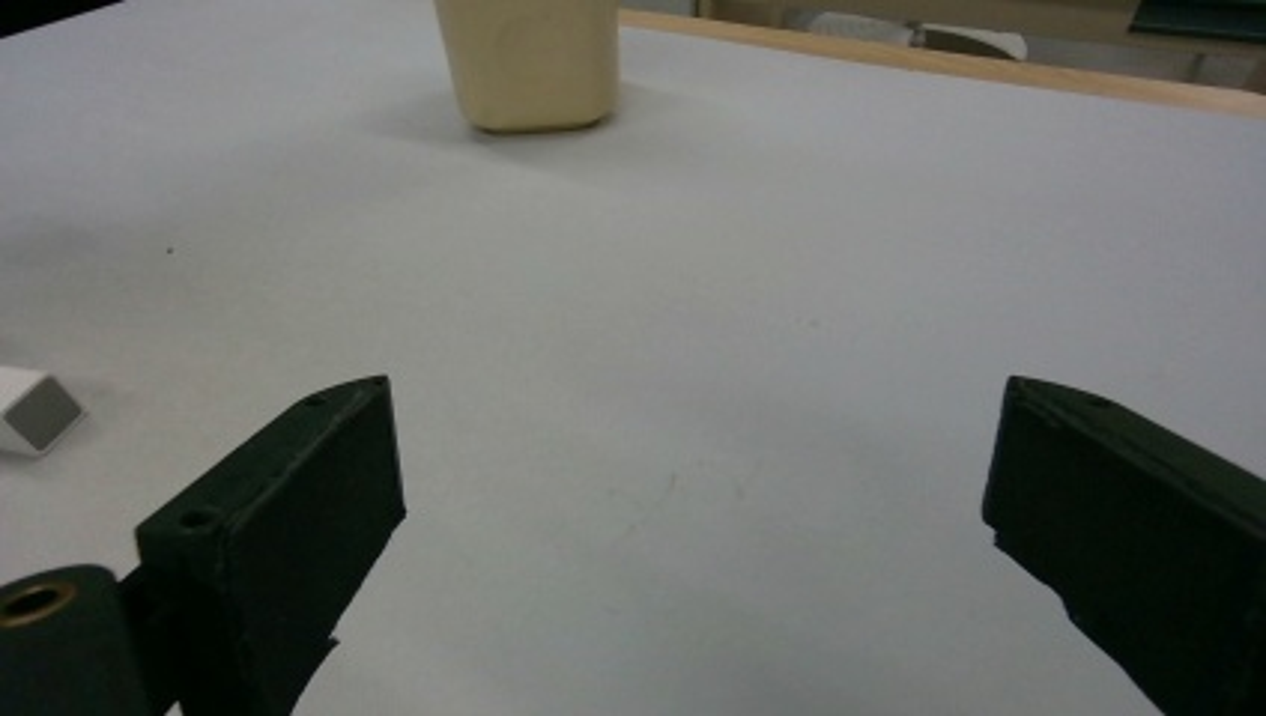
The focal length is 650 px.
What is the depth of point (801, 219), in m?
0.266
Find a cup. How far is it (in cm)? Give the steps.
Pixel: (532, 49)
Edges: (452, 65), (616, 65)
Span in pixels = 616 - 452 = 164 px
True span: about 7.7 cm
Depth = focal length * true span / span in pixels = 650 * 7.7 / 164 = 30.5 cm
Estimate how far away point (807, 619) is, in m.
0.149
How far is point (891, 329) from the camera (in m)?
0.217
